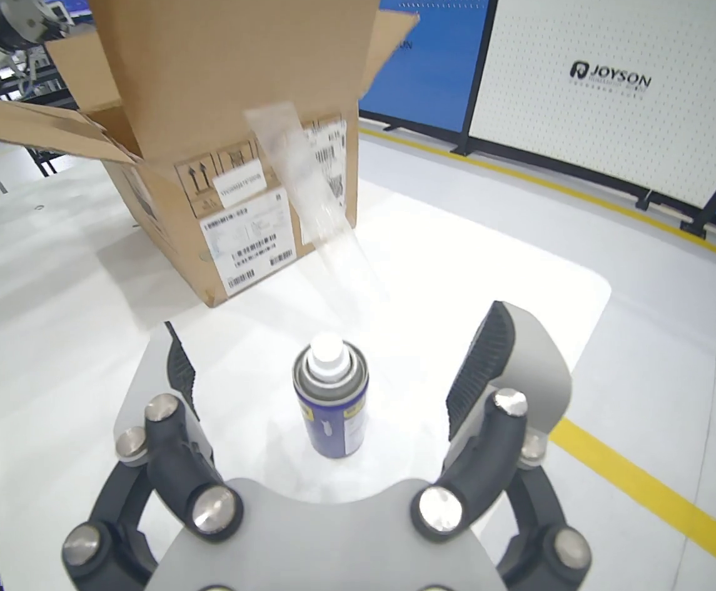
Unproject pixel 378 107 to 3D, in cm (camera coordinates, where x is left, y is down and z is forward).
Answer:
(-15.8, -148.1, 236.4)

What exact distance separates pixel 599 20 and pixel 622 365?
1721 millimetres

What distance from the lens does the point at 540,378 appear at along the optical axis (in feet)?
0.26

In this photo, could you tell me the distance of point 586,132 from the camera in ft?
5.72

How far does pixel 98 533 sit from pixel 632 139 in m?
2.43

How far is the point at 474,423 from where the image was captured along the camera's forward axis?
0.253 ft

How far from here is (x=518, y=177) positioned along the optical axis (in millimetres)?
1955

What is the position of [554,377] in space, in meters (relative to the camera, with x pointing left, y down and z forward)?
(-0.051, 0.022, 0.080)

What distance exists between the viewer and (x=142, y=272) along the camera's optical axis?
0.37 meters

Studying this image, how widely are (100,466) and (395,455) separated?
0.23m

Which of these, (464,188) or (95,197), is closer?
(95,197)

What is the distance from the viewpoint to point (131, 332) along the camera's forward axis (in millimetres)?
308

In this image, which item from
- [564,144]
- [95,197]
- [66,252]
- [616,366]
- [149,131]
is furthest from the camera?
[564,144]

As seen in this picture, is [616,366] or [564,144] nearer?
[616,366]

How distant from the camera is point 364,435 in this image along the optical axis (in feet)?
0.78

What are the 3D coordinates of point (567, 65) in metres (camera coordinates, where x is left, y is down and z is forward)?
(-1.162, -1.263, 1.600)

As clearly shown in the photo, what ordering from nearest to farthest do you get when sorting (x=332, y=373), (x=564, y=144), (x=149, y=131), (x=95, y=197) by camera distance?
(x=332, y=373)
(x=149, y=131)
(x=95, y=197)
(x=564, y=144)

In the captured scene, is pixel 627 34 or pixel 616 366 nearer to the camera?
pixel 616 366

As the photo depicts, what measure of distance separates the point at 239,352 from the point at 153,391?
8.59 inches

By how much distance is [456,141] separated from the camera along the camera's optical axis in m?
2.14

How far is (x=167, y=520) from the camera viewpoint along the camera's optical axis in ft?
0.64

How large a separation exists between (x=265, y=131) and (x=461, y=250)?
273 mm
